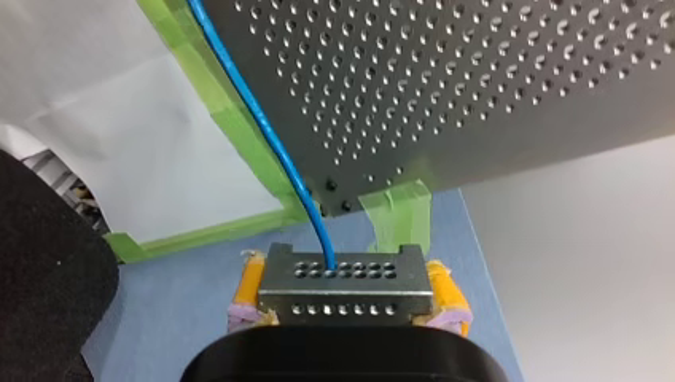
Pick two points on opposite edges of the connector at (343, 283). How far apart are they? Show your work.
True size ≈ 4.0 cm
Edge pixels: (260, 283), (430, 283)
Size in the image = 430 − 260 = 170 px
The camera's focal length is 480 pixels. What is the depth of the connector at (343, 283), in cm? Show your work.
Distance = focal length × true size ÷ size in the image = 480 × 4.0 ÷ 170 = 11.3 cm
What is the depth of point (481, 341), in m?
0.645
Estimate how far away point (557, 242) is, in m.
0.659
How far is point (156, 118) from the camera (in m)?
0.475
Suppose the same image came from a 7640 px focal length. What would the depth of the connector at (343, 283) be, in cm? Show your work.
Distance = focal length × true size ÷ size in the image = 7640 × 4.0 ÷ 170 = 179.8 cm
